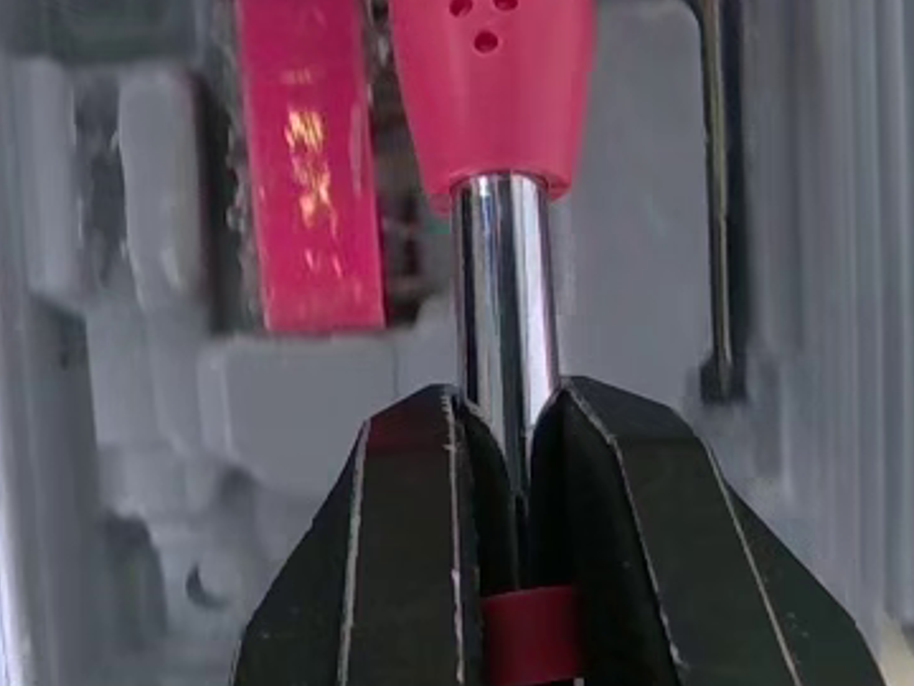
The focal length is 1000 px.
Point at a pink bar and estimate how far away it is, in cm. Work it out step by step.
Location: (303, 87)
Edges: (249, 153), (370, 142)
Size in the image = √((370 - 249)² + (153 - 142)²) = 121 px
Real size ≈ 1.5 cm
Distance from the camera = focal length · real size / size in the image = 1000 · 1.5 / 121 = 12.4 cm
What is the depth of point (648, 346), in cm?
13.1
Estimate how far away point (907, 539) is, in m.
0.129
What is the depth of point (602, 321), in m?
0.130
